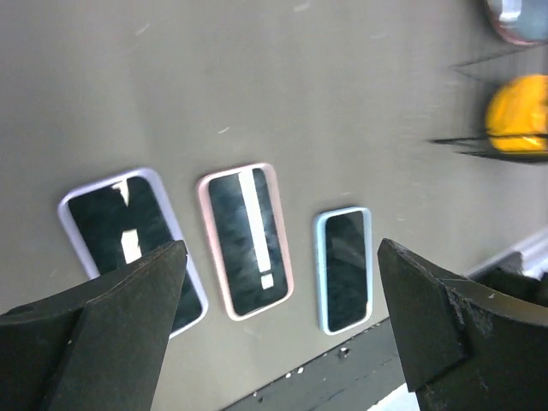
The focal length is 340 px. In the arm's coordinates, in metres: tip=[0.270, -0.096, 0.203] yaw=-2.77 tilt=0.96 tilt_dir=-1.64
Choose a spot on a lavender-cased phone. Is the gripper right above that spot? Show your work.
Lavender-cased phone: pixel (128, 240)
Spot straight below the gripper: (179, 220)
Offset right in the image ≈ -0.044 m
Offset up in the image ≈ -0.014 m
Image right, in the arm's axes = (cos(yaw), sin(yaw)) = (cos(-2.77), sin(-2.77)) = (-0.932, -0.363)
Image up, in the arm's axes = (-sin(yaw), cos(yaw)) = (0.363, -0.932)
Move = offset right * image right + offset up * image up = -0.044 * (-0.932, -0.363) + (-0.014) * (0.363, -0.932) = (0.036, 0.029) m
Goal = tip + move = (0.270, -0.096) + (0.036, 0.029) = (0.306, -0.067) m
Length of the move = sqrt(0.036^2 + 0.029^2) = 0.046 m
Lined up (within 0.02 m)? 0.046 >= 0.02, so no
